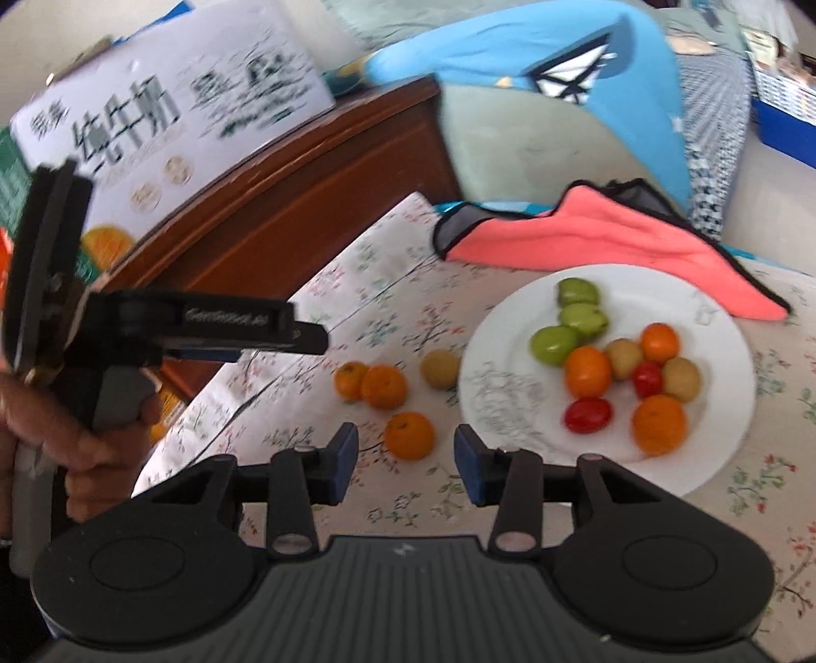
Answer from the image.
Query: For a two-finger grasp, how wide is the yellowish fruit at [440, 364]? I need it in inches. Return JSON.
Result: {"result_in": 1.1}
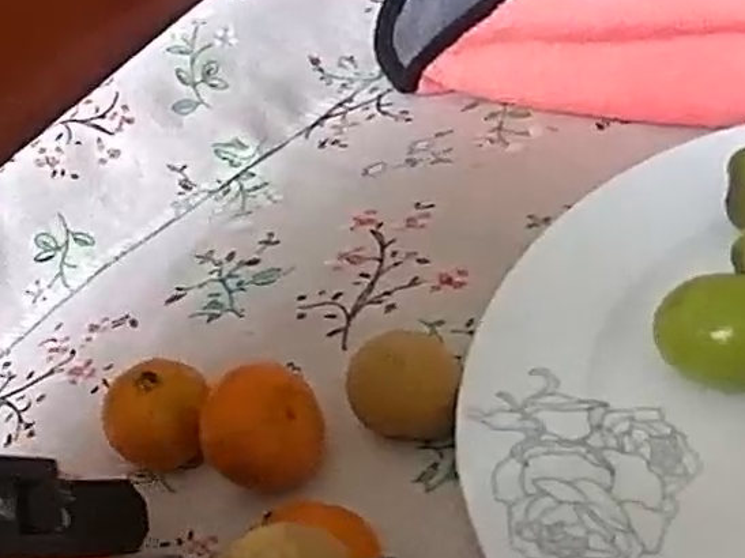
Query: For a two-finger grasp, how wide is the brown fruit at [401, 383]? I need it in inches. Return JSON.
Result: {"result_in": 1.1}
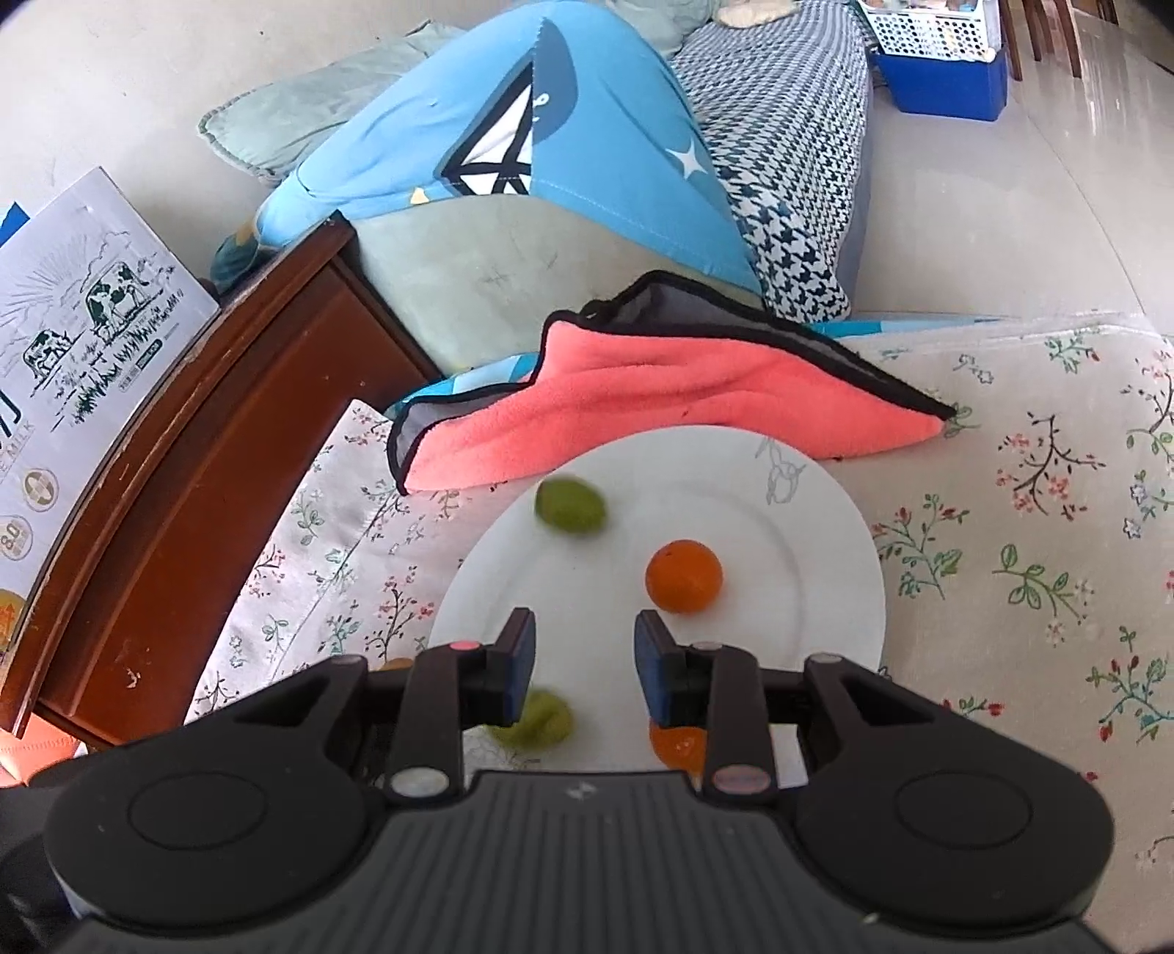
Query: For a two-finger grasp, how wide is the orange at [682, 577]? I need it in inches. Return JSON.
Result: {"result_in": 1.2}
